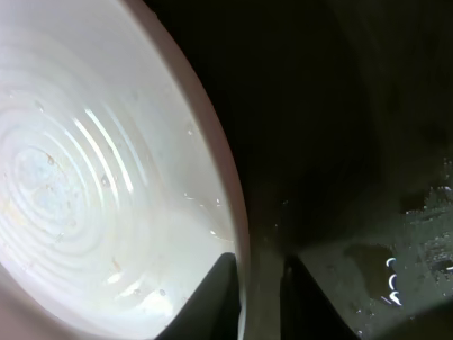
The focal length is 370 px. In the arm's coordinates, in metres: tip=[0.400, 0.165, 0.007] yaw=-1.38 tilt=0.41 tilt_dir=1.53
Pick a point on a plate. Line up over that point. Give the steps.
Plate: at (48, 162)
Going straight down, the gripper lands at: (274, 245)
Error right in the image ≈ -0.087 m
Error up in the image ≈ 0.012 m
Image right, in the arm's axes = (cos(yaw), sin(yaw)) = (cos(-1.38), sin(-1.38)) = (0.190, -0.982)
Image up, in the arm's axes = (-sin(yaw), cos(yaw)) = (0.982, 0.190)
Move = error right · image right + error up · image up = -0.087 · (0.190, -0.982) + 0.012 · (0.982, 0.190) = (-0.005, 0.088) m
Target = tip + move = (0.400, 0.165) + (-0.005, 0.088) = (0.395, 0.253) m
Length of the move = √((-0.005)² + 0.088²) = 0.088 m
Lined up to begin with (within 0.02 m)? 0.088 ≥ 0.02, so no
